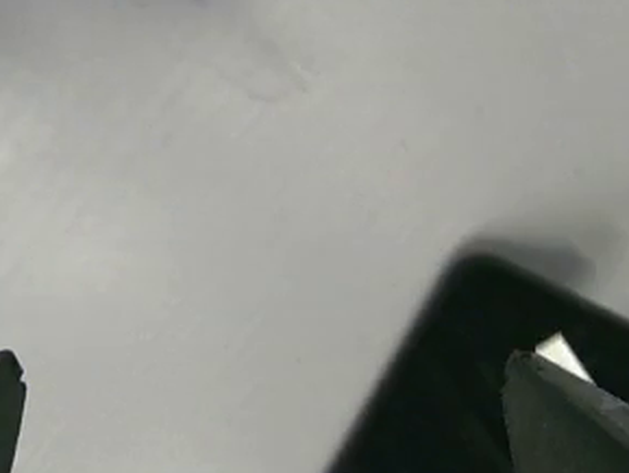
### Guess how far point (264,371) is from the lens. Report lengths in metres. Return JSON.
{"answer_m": 0.263}

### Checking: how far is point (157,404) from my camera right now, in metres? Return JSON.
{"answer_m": 0.256}

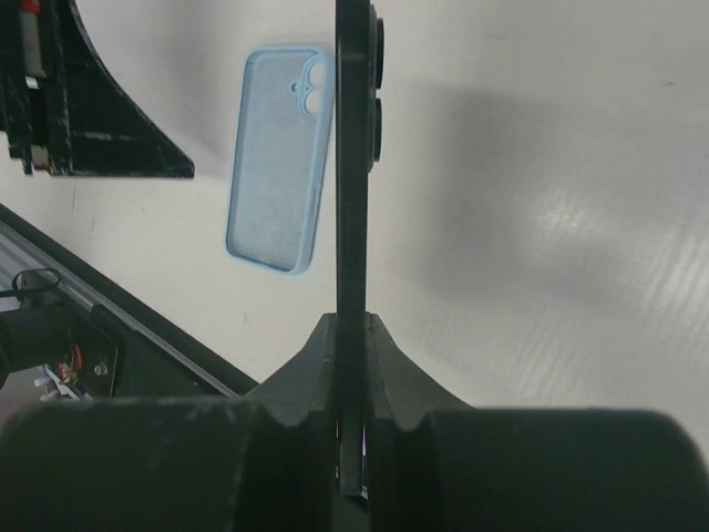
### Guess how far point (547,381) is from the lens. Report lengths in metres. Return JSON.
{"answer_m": 0.229}

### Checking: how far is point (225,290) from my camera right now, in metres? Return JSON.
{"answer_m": 0.346}

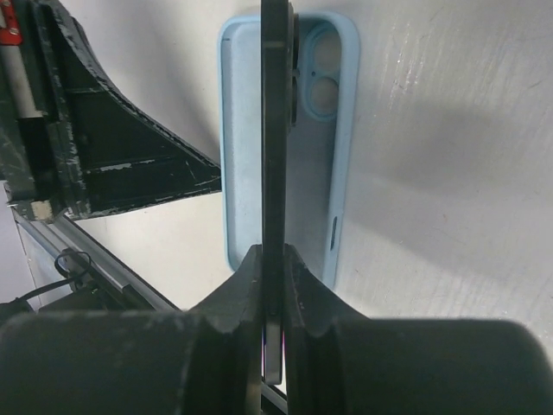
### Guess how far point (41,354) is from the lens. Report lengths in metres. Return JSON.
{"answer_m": 0.032}

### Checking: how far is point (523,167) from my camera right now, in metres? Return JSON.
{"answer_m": 0.118}

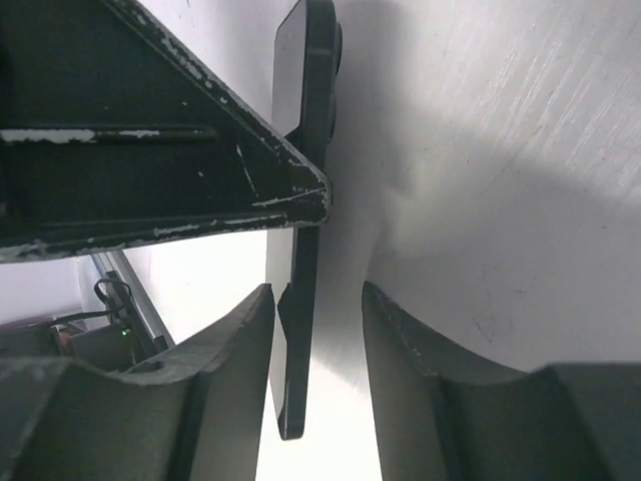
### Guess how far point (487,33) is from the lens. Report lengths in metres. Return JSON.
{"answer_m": 0.103}

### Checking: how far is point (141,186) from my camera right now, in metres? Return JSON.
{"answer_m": 0.089}

